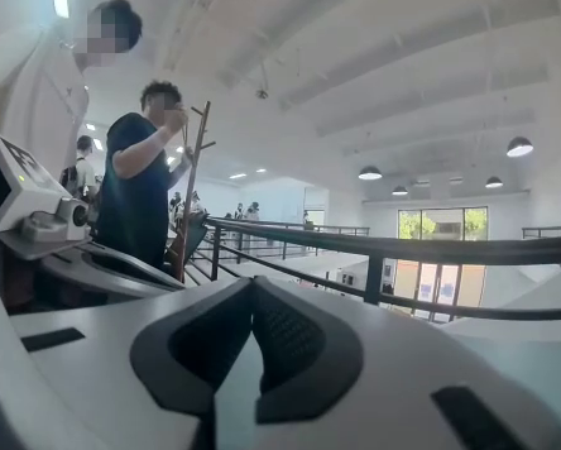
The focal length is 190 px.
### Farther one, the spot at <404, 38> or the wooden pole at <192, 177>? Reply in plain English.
It's the spot at <404, 38>.

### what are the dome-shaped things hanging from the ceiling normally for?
lighting the room

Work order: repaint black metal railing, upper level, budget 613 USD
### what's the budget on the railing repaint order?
The budget is 613 USD.

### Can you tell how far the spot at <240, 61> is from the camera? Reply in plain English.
Depth: 241 cm.

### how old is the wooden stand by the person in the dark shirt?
can't tell from the photo

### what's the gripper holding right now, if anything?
nothing, it's empty

